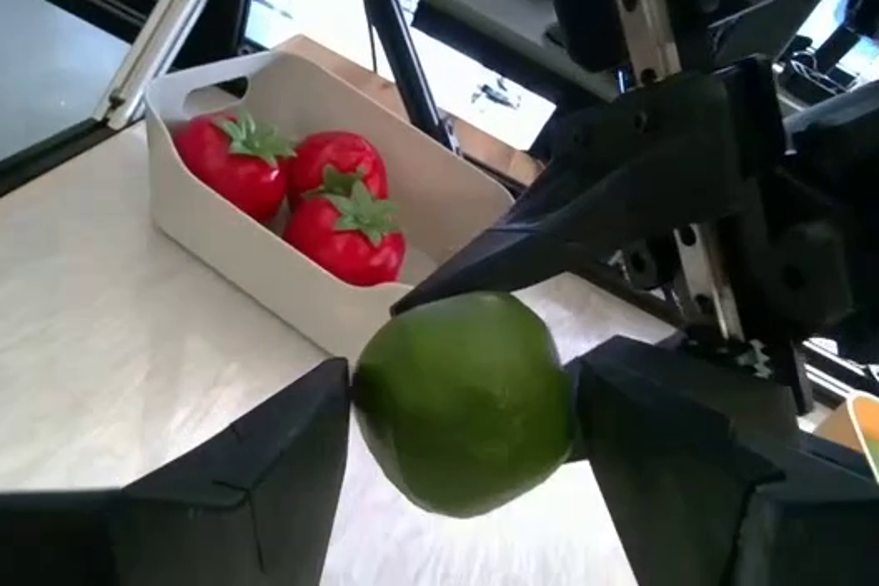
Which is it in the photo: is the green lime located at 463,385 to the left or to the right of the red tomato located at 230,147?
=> Right.
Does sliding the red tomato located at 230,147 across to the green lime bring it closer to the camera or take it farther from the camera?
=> Closer.
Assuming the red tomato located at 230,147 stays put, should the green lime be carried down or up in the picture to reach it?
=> Up.
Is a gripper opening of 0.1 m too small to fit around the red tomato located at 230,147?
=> Nope.
